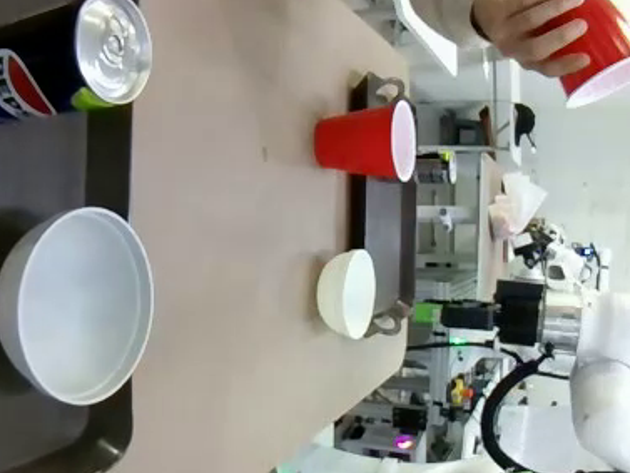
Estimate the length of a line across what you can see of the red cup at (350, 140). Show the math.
True span ≈ 12.5 cm
Opposite edges: (315, 140), (415, 140)
Apparent span = 415 - 315 = 100 px
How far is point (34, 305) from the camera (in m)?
0.35
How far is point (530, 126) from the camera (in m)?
3.32
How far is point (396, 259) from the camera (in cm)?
108.1
